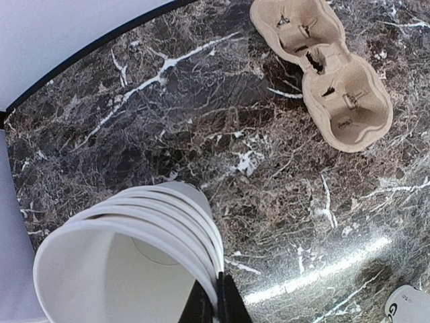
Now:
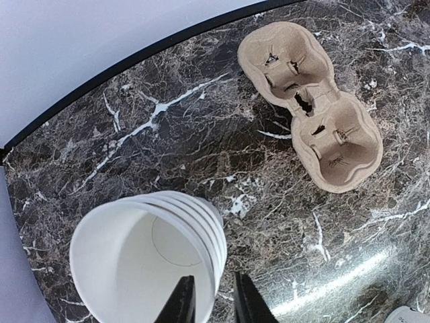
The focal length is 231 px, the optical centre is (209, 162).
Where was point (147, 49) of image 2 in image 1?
[158, 9]
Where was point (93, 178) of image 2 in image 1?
[96, 134]
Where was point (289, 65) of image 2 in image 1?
[301, 28]
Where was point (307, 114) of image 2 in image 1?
[318, 73]
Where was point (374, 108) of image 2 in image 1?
[384, 77]
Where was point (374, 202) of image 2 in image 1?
[382, 170]
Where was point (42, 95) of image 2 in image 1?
[48, 53]
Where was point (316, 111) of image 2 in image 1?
[327, 69]
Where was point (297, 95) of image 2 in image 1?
[308, 54]
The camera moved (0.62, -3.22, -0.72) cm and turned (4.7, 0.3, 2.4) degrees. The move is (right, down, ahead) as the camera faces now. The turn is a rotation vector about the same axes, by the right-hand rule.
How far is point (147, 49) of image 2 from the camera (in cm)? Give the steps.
Match in image 1: (158, 9)
Lens distortion: too large to triangulate
Estimated depth ≈ 32.2 cm
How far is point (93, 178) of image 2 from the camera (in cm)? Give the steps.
Match in image 1: (96, 134)
Lens distortion: too large to triangulate
Estimated depth ≈ 30.4 cm
